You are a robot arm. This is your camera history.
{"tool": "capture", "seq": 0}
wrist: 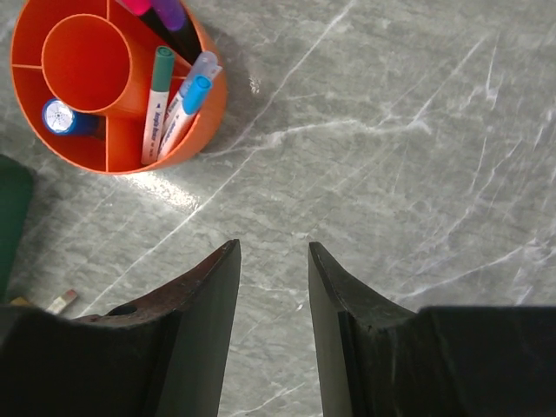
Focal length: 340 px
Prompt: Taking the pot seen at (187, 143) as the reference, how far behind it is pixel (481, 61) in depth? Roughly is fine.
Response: 2 inches

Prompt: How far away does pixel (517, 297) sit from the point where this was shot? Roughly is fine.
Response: 14 inches

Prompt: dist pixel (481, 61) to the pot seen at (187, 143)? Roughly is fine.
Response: 11 inches

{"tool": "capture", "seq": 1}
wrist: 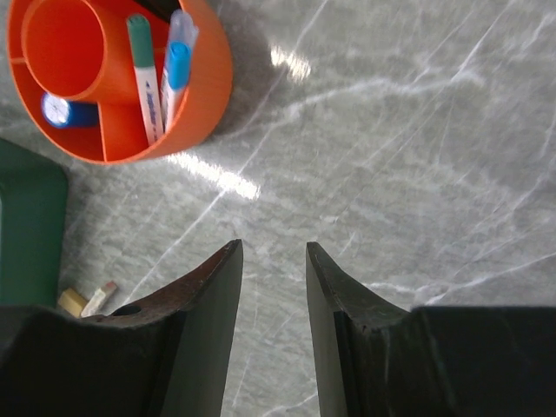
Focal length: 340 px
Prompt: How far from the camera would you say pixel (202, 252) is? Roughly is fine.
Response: 14 inches

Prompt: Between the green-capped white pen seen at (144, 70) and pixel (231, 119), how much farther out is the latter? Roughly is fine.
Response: 4 inches

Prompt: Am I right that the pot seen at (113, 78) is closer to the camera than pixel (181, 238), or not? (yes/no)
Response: yes

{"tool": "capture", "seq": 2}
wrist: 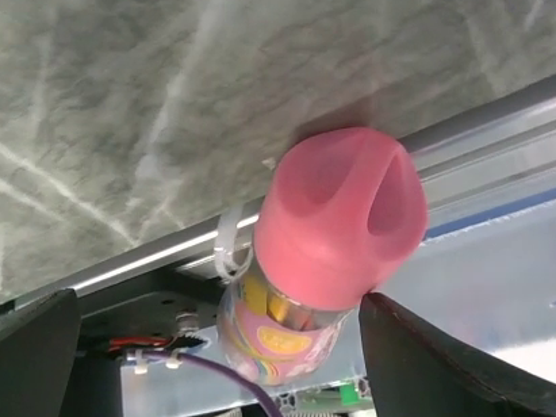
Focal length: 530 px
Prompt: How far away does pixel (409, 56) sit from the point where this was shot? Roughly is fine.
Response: 5 inches

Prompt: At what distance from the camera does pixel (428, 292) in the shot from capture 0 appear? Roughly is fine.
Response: 14 inches

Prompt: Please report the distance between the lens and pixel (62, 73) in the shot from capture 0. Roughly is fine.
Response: 9 inches

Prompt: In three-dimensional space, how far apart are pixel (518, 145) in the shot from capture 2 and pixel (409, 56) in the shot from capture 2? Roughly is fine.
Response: 3 inches

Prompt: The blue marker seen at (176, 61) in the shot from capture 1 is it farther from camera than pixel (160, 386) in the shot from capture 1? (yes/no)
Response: yes

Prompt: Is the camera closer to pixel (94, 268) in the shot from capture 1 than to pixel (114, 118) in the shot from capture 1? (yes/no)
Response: no

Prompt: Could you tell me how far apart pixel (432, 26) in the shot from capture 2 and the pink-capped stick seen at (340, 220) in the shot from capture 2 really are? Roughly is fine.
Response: 2 inches

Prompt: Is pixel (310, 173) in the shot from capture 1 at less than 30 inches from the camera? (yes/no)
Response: yes

